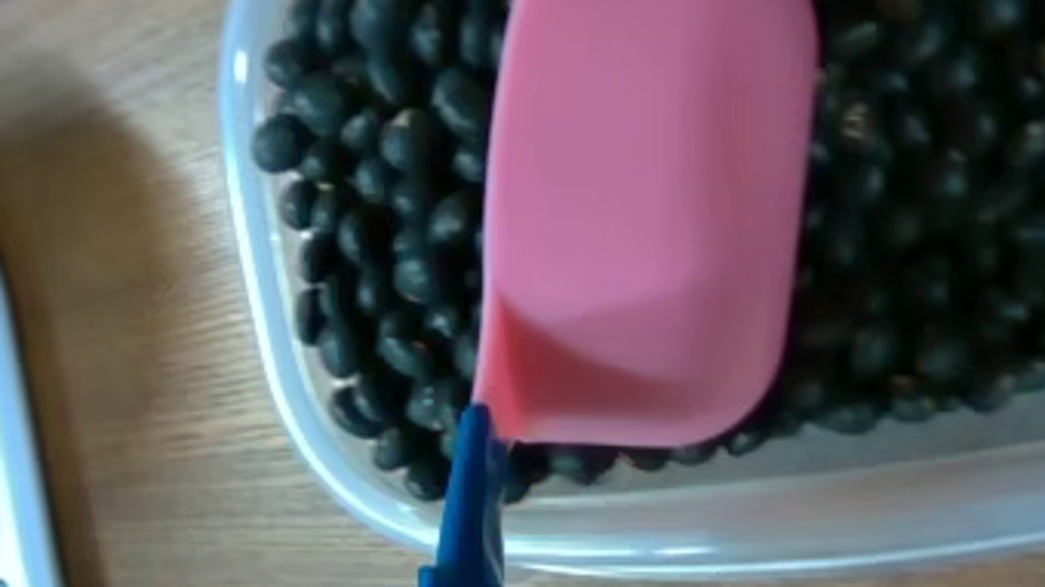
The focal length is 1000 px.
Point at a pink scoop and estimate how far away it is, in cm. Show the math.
Location: (650, 127)
Edge pixels: (491, 171), (800, 195)
Apparent size = √((800 - 491)² + (195 - 171)²) = 310 px
True size ≈ 4.1 cm
Distance = focal length × true size / apparent size = 1000 × 4.1 / 310 = 13.2 cm
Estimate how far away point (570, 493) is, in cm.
15.5
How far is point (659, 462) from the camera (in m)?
0.155
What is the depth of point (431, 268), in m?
0.155
